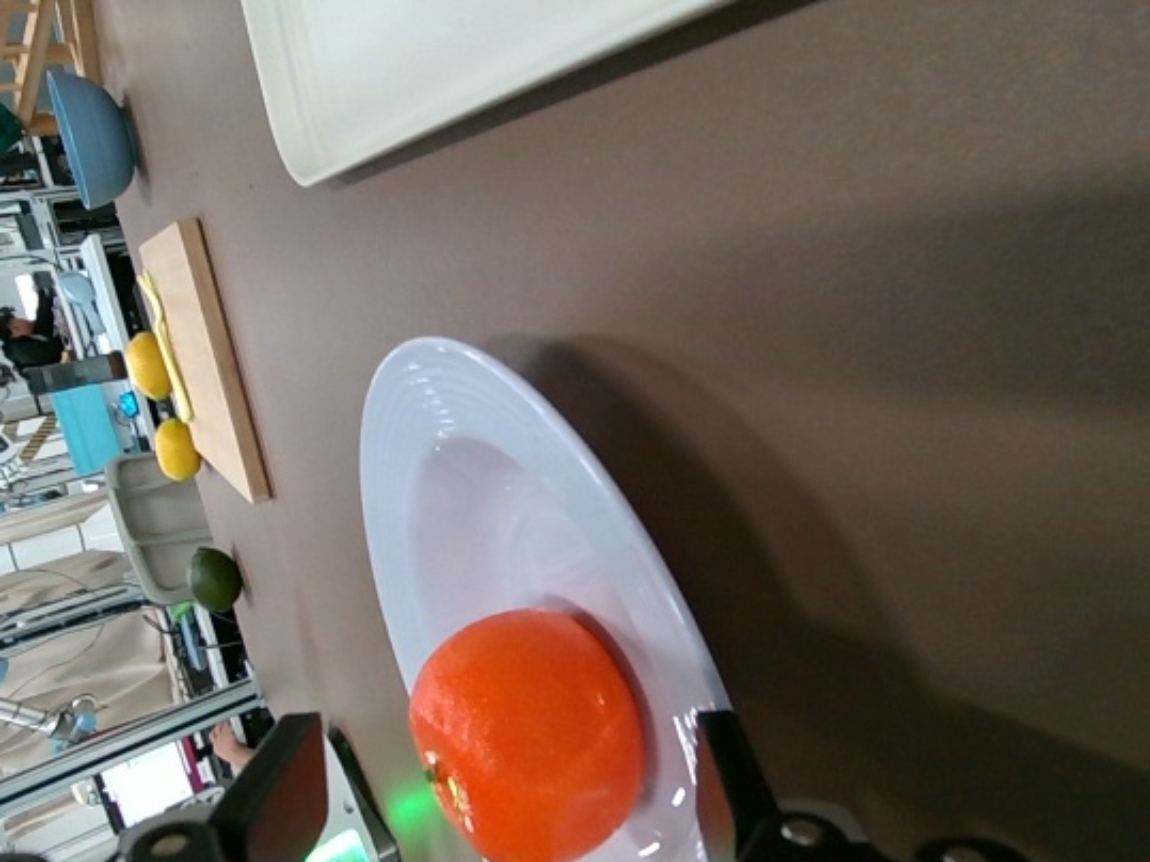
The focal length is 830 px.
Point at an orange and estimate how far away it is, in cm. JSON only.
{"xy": [528, 735], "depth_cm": 22.2}
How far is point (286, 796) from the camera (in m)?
0.133
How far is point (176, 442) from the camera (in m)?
1.020
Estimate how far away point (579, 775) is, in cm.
22.1
